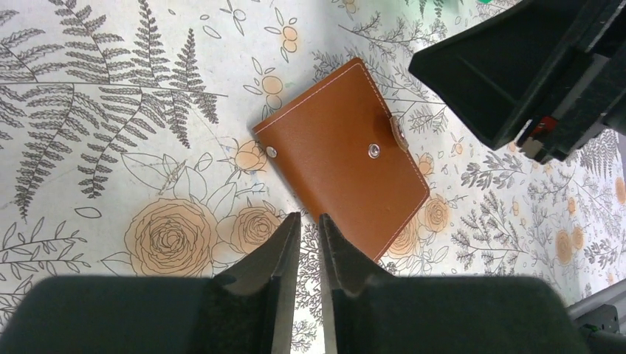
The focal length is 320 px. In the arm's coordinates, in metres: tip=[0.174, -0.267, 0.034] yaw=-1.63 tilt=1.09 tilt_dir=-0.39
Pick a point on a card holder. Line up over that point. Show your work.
Card holder: pixel (331, 138)
Where the gripper would land: (280, 220)
Gap right in the picture ~ 0.022 m
Gap up in the picture ~ 0.045 m
Picture right, in the arm's axes = (cos(yaw), sin(yaw)) = (cos(-1.63), sin(-1.63)) = (-0.059, -0.998)
Picture up, in the arm's axes = (-sin(yaw), cos(yaw)) = (0.998, -0.059)
Move = gap right * picture right + gap up * picture up = 0.022 * (-0.059, -0.998) + 0.045 * (0.998, -0.059) = (0.044, -0.025) m
New position = tip + move = (0.174, -0.267) + (0.044, -0.025) = (0.218, -0.292) m
Length of the move = sqrt(0.044**2 + (-0.025)**2) = 0.051 m
Already lined up (within 0.02 m)? 0.051 >= 0.02, so no
